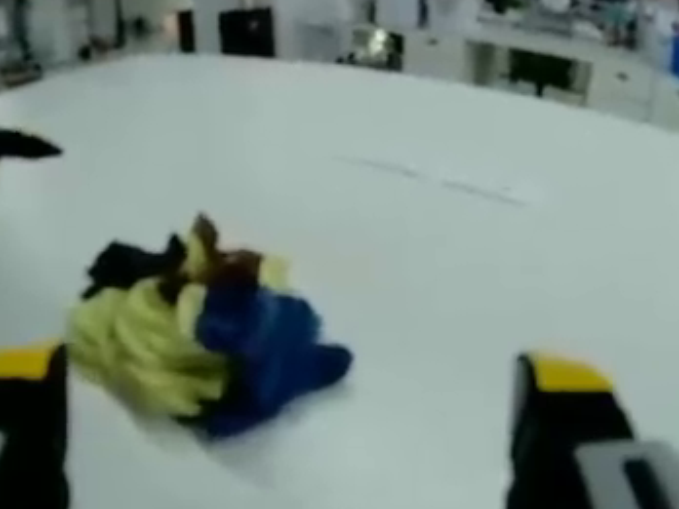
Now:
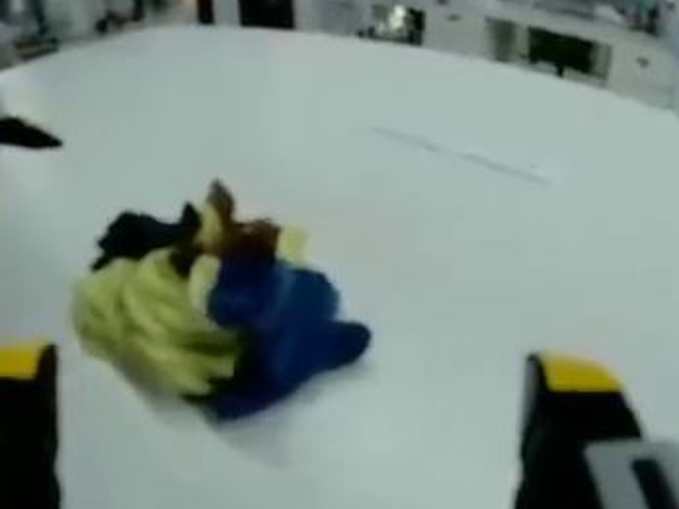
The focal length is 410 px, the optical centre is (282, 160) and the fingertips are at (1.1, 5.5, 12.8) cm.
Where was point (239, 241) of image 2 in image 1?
[223, 270]
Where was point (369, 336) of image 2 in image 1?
[351, 358]
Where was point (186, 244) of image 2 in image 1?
[172, 274]
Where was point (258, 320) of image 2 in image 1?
[244, 346]
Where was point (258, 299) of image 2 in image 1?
[243, 325]
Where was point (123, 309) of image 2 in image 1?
[115, 337]
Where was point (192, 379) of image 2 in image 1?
[182, 401]
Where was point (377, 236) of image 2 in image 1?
[357, 262]
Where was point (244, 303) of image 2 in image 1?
[230, 330]
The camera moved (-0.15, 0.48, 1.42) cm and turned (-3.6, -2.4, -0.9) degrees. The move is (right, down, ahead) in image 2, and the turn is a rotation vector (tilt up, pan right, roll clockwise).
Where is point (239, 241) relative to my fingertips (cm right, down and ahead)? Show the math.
Same point in image 1: (223, 270)
Lens distortion: small
With the camera's turn undone = (223, 270) rotated by (3.6, 2.4, 0.9) degrees = (240, 242)
Shift in x = 240 - 239 = 1 px, too small to triangulate
Estimated depth ≈ 26.8 cm
Right of the camera = (x - centre x) * depth / focal length = (239 - 282) * 26.8 / 410 = -2.8 cm
Down from the camera = (y - centre y) * depth / focal length = (241 - 160) * 26.8 / 410 = 5.3 cm
From the fingertips = (right, down, depth) - fingertips = (-2.8, 5.3, 26.8) - (1.1, 5.5, 12.8) = (-3.9, -0.2, 14.0) cm
Between the fingers? no
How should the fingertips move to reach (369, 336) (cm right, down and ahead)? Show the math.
Same point in image 1: (351, 358)
Lens distortion: too large to triangulate
Estimated depth ≈ 26.0 cm
Right of the camera ≈ 6.0 cm
Down from the camera ≈ 12.1 cm
From the fingertips = (right, down, depth) - fingertips = (6.0, 12.1, 26.0) - (1.1, 5.5, 12.8) = (4.9, 6.6, 13.2) cm
Between the fingers? no
